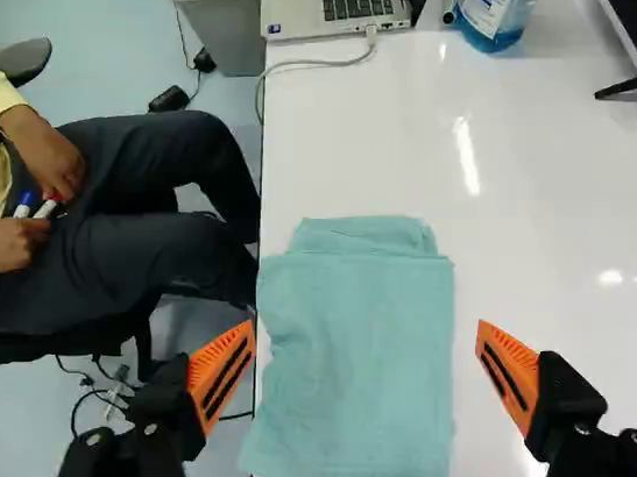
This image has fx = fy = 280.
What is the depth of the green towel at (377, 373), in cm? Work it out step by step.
Real size: about 17.1 cm
Opposite edges: (266, 364), (452, 379)
Size in pixels = sqrt((452 - 266)^2 + (379 - 364)^2) = 187 px
Depth = focal length * real size / size in pixels = 280 * 17.1 / 187 = 25.6 cm
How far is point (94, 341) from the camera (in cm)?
58.1
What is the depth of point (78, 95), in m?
1.448
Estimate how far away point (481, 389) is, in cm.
26.2
